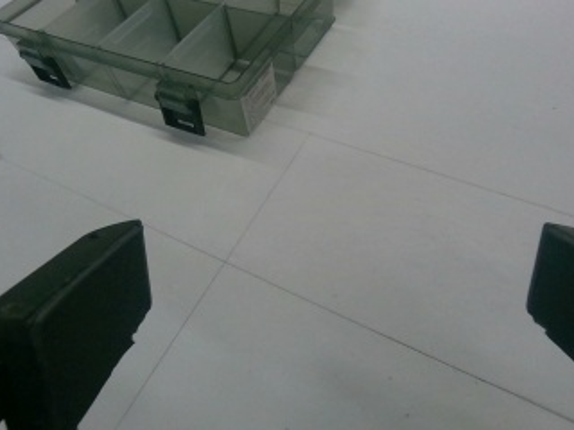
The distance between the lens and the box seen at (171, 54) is 21.8 centimeters.
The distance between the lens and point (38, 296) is 6.2 centimeters.
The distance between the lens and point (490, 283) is 17.2 centimeters.
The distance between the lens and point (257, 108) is 22.8 centimeters.
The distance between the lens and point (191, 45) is 22.9 centimeters.
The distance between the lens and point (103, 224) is 21.3 centimeters.
